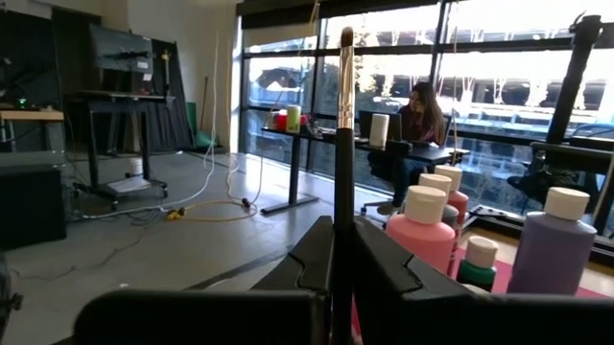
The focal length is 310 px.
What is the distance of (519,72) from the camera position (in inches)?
111.63

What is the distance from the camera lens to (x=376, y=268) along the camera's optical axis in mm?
69

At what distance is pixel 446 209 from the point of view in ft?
0.90

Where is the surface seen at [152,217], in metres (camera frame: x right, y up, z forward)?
(-1.294, -0.340, 2.533)

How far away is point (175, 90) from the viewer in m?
4.57

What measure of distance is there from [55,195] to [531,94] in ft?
12.71

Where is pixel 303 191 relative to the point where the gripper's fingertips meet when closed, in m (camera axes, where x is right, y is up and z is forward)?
(-0.083, -0.161, 3.486)

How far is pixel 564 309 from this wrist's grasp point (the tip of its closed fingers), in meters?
0.08

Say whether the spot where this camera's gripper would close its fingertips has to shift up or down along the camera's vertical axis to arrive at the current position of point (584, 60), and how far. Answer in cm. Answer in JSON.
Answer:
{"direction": "up", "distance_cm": 37.8}

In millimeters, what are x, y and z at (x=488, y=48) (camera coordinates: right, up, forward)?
(1714, 1221, 2948)

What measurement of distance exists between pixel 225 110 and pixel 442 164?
3701mm

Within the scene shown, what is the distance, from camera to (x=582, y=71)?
0.97m

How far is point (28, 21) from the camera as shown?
3593 millimetres

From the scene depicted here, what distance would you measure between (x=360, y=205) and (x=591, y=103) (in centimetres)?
213.4

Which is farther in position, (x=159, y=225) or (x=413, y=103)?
(x=413, y=103)

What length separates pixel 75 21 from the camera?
397.0cm

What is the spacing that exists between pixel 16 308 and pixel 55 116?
1227 mm

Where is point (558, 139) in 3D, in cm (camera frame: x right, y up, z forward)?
(82.6, 12.0, 101.9)

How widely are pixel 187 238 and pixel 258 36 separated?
3.43 meters

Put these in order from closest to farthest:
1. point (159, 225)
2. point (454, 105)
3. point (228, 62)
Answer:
point (159, 225) → point (454, 105) → point (228, 62)

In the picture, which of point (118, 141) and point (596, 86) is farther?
point (118, 141)

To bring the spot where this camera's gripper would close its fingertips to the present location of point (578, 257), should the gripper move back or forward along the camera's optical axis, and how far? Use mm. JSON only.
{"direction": "forward", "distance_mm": 149}

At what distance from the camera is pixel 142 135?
292.4 cm

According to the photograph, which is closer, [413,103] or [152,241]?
[152,241]

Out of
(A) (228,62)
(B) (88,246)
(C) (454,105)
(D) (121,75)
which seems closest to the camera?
(B) (88,246)

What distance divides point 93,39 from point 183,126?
245.8cm

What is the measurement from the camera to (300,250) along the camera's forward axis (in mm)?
77
